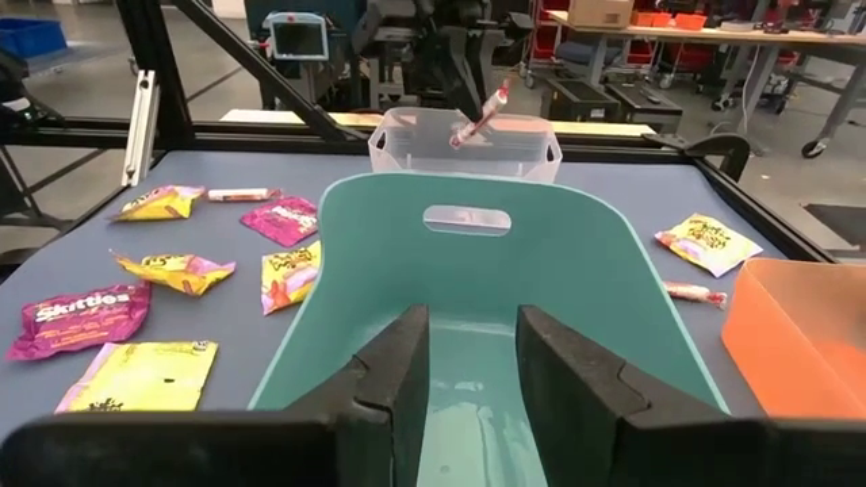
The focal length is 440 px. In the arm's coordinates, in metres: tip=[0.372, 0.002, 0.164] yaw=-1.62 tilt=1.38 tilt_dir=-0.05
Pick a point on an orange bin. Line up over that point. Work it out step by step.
Orange bin: pixel (792, 357)
Going straight down, the gripper lands: below the image
Gap right in the image ≈ 0.205 m
Gap up in the image ≈ 0.105 m
Image right, in the arm's axes = (cos(yaw), sin(yaw)) = (cos(-1.62), sin(-1.62)) = (-0.049, -0.999)
Image up, in the arm's axes = (-sin(yaw), cos(yaw)) = (0.999, -0.049)
Move = gap right × image right + gap up × image up = 0.205 × (-0.049, -0.999) + 0.105 × (0.999, -0.049) = (0.095, -0.210) m
Target = tip + move = (0.372, 0.002) + (0.095, -0.210) = (0.467, -0.208) m
Distance to move = √(0.095² + (-0.210)²) = 0.230 m
Already lined up (within 0.02 m)? 0.230 ≥ 0.02, so no
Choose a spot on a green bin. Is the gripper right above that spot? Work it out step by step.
Green bin: pixel (566, 264)
Going straight down, the gripper lands: below the image
Gap right in the image ≈ 0.077 m
Gap up in the image ≈ 0.161 m
Image right, in the arm's axes = (cos(yaw), sin(yaw)) = (cos(-1.62), sin(-1.62)) = (-0.049, -0.999)
Image up, in the arm's axes = (-sin(yaw), cos(yaw)) = (0.999, -0.049)
Move = gap right × image right + gap up × image up = 0.077 × (-0.049, -0.999) + 0.161 × (0.999, -0.049) = (0.157, -0.085) m
Target = tip + move = (0.372, 0.002) + (0.157, -0.085) = (0.529, -0.083) m
Distance to move = √(0.157² + (-0.085)²) = 0.179 m
Lined up (within 0.02 m)? 0.179 ≥ 0.02, so no
